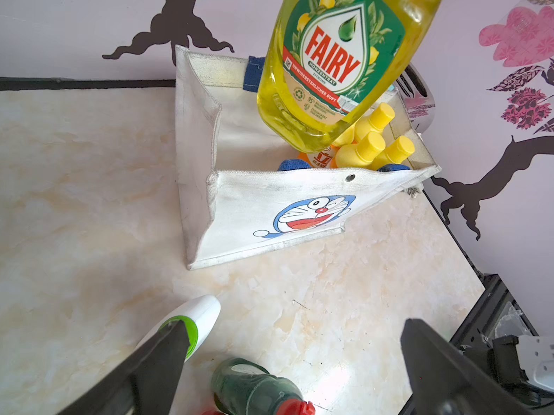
Would the yellow-green bottle seen at column 343, row 46 take up less of the picture if it were relocated to the smooth yellow cap seen at column 382, row 114's position?
=> Yes.
Scanning the photo from its left edge to its right, does the centre come after or before the smooth yellow cap seen at column 382, row 114?
=> Before.
If the camera fired its flash, would the smooth yellow cap seen at column 382, row 114 catch less of that light than the yellow-green bottle seen at column 343, row 46?
=> Yes.
